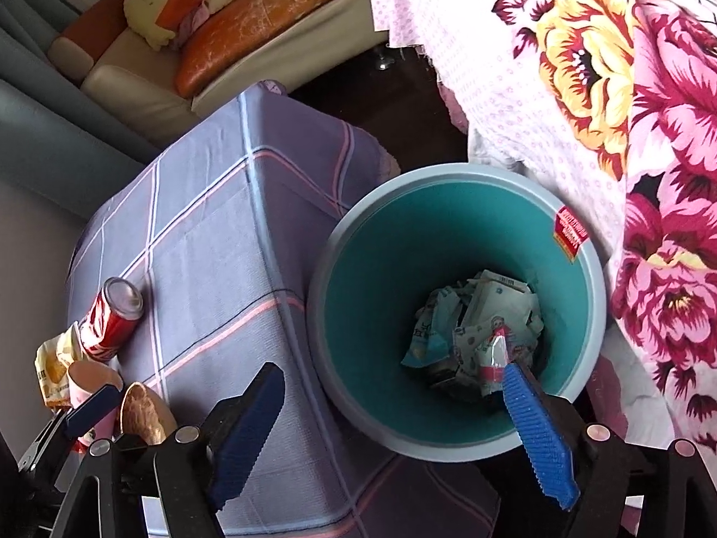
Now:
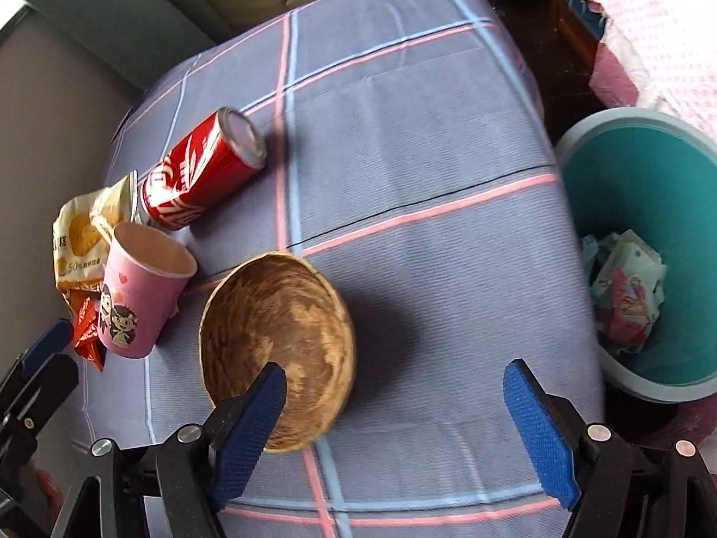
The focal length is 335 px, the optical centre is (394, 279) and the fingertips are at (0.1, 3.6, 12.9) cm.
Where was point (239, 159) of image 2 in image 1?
[123, 318]
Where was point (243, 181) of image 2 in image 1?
[133, 326]
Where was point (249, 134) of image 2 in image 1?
[128, 294]
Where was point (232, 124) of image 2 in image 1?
[113, 293]
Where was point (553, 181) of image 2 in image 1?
[272, 305]
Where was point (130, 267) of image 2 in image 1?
[81, 394]
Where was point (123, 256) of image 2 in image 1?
[76, 388]
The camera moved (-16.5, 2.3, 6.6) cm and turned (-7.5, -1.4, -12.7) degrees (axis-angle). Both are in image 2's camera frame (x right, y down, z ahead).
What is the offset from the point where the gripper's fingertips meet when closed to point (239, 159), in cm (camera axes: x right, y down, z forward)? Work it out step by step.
Same point in image 1: (123, 318)
Lens distortion: too large to triangulate
Estimated depth: about 19.3 cm
Right of the camera: about -10.1 cm
Down from the camera: about -7.8 cm
From the fingertips = (right, down, depth) - fingertips = (-10.1, -7.8, 19.3) - (0.1, 3.6, 12.9) = (-10.2, -11.4, 6.4) cm
Would closing now pinch that exact spot? no
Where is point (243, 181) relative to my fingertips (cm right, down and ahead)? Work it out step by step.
Same point in image 1: (133, 326)
Lens distortion: too large to triangulate
Estimated depth: about 21.6 cm
Right of the camera: about -10.8 cm
Down from the camera: about -7.0 cm
From the fingertips = (right, down, depth) - fingertips = (-10.8, -7.0, 21.6) - (0.1, 3.6, 12.9) = (-10.9, -10.6, 8.7) cm
Would closing now pinch that exact spot? no
